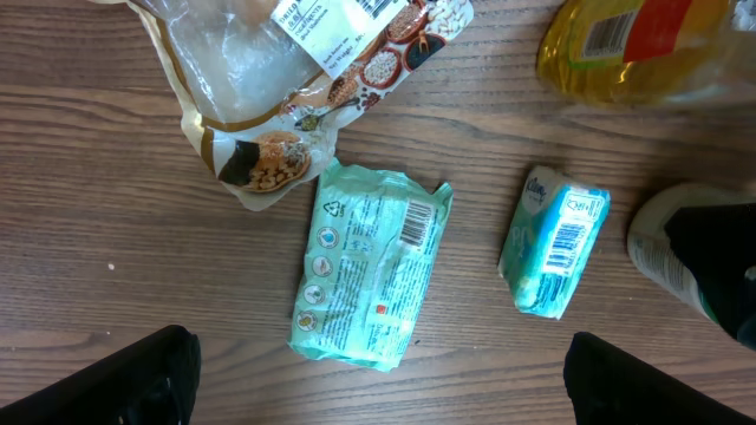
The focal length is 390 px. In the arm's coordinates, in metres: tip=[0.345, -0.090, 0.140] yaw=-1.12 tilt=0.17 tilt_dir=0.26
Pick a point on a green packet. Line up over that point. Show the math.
Green packet: at (379, 218)
Going straight down, the gripper lands at: (370, 209)
Offset right in the picture ≈ 0.005 m
Offset up in the picture ≈ -0.006 m
Picture right, in the arm's axes = (cos(yaw), sin(yaw)) = (cos(-1.12), sin(-1.12)) = (0.436, -0.900)
Picture up, in the arm's axes = (-sin(yaw), cos(yaw)) = (0.900, 0.436)
Move = offset right · picture right + offset up · picture up = 0.005 · (0.436, -0.900) + (-0.006) · (0.900, 0.436) = (-0.003, -0.007) m
Goal = tip + move = (0.345, -0.090) + (-0.003, -0.007) = (0.342, -0.097) m
Length of the move = √((-0.003)² + (-0.007)²) = 0.008 m
Lined up already (within 0.02 m)? 0.008 < 0.02, so yes
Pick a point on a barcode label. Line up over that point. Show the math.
Barcode label: at (418, 217)
Going straight down, the gripper lands at: (370, 209)
Offset right in the picture ≈ 0.027 m
Offset up in the picture ≈ -0.004 m
Picture right, in the arm's axes = (cos(yaw), sin(yaw)) = (cos(-1.12), sin(-1.12)) = (0.436, -0.900)
Picture up, in the arm's axes = (-sin(yaw), cos(yaw)) = (0.900, 0.436)
Move = offset right · picture right + offset up · picture up = 0.027 · (0.436, -0.900) + (-0.004) · (0.900, 0.436) = (0.008, -0.026) m
Goal = tip + move = (0.345, -0.090) + (0.008, -0.026) = (0.353, -0.116) m
Length of the move = √(0.008² + (-0.026)²) = 0.027 m
Lined up already (within 0.02 m)? 0.027 ≥ 0.02, so no
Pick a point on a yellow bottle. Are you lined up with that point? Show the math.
Yellow bottle: at (633, 52)
Going straight down, the gripper lands at: (370, 209)
Offset right in the picture ≈ 0.094 m
Offset up in the picture ≈ 0.078 m
Picture right, in the arm's axes = (cos(yaw), sin(yaw)) = (cos(-1.12), sin(-1.12)) = (0.436, -0.900)
Picture up, in the arm's axes = (-sin(yaw), cos(yaw)) = (0.900, 0.436)
Move = offset right · picture right + offset up · picture up = 0.094 · (0.436, -0.900) + 0.078 · (0.900, 0.436) = (0.111, -0.051) m
Goal = tip + move = (0.345, -0.090) + (0.111, -0.051) = (0.456, -0.141) m
Length of the move = √(0.111² + (-0.051)²) = 0.122 m
Lined up (within 0.02 m)? 0.122 ≥ 0.02, so no
